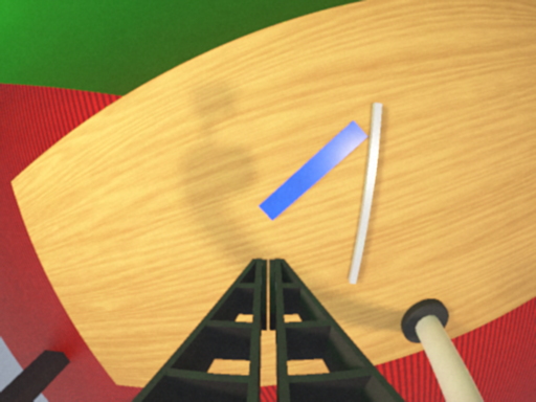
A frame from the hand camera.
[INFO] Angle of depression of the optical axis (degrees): 75
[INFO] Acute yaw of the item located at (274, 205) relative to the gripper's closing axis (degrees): 43
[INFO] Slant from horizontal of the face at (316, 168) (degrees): 0
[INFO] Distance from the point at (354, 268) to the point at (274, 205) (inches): 6.0
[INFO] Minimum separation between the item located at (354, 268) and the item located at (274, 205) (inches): 0.2
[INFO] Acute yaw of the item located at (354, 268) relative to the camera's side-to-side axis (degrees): 86
